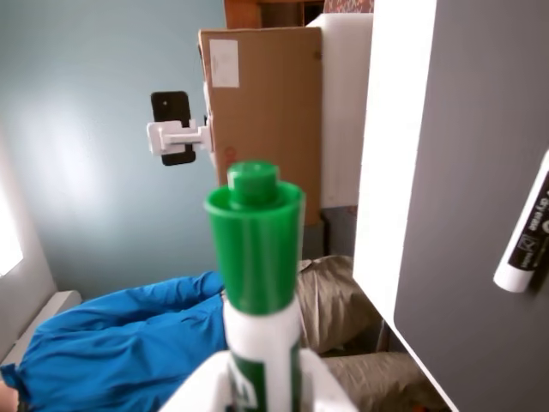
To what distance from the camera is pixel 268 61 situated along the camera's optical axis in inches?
21.33

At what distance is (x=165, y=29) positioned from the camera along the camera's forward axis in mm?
1687

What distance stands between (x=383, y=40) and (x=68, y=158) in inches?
78.69

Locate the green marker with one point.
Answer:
[256,257]

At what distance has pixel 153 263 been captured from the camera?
208.8cm

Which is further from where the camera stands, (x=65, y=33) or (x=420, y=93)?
(x=65, y=33)

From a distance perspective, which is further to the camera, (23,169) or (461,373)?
(23,169)

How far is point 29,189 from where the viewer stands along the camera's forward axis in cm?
179.8

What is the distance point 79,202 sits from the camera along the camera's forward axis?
187.4 cm

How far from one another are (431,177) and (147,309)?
0.682m

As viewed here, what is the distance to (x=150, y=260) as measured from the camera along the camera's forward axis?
2.077 metres

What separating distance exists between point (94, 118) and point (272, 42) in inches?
63.92

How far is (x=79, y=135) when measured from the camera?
1.766 metres

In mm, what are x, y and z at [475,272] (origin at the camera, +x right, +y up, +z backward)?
(155, -48, -228)

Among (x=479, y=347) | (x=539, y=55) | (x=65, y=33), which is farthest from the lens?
(x=65, y=33)

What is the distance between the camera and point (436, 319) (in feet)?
0.910

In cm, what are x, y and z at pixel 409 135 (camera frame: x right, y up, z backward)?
(13.3, 7.3, -29.2)

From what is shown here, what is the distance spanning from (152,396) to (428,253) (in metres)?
0.505
